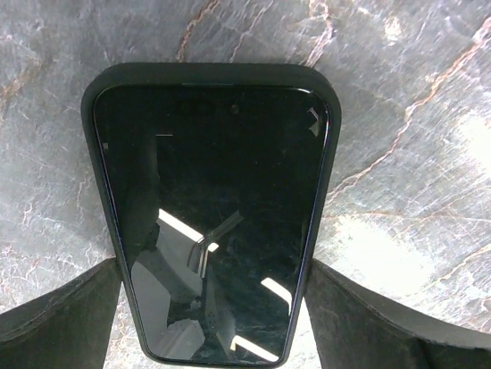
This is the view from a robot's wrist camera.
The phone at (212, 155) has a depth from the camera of 107 millimetres.
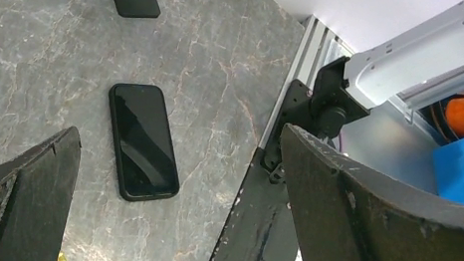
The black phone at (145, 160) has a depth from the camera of 477 millimetres.
